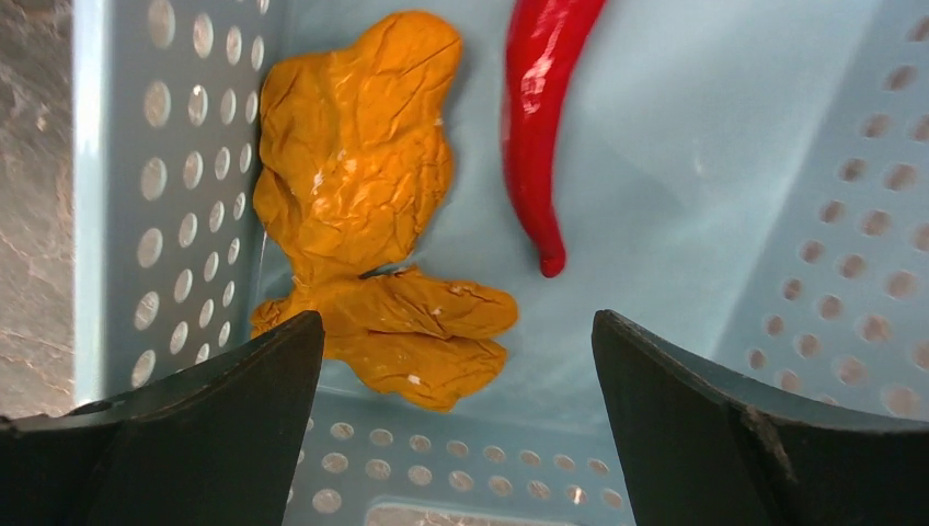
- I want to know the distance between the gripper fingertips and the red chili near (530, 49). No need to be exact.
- 8 cm
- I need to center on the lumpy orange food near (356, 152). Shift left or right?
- left
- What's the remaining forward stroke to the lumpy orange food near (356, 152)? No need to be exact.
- 3 cm
